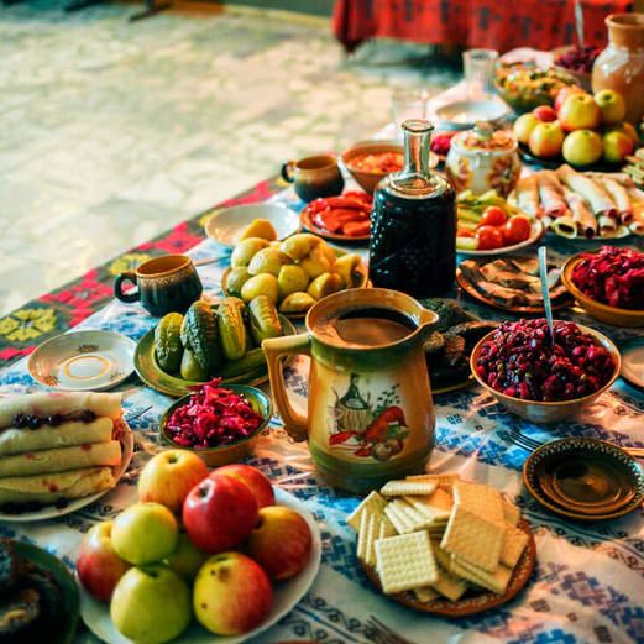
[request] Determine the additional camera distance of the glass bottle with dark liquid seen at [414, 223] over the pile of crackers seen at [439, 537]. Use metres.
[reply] 0.37
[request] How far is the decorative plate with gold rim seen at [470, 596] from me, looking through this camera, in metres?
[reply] 1.13
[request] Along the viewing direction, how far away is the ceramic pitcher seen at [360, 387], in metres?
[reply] 1.18
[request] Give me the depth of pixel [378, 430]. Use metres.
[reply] 1.21
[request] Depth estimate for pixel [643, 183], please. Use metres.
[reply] 1.95
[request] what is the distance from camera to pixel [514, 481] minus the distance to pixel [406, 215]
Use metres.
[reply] -0.23
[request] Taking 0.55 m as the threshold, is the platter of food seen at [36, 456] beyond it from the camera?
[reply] yes
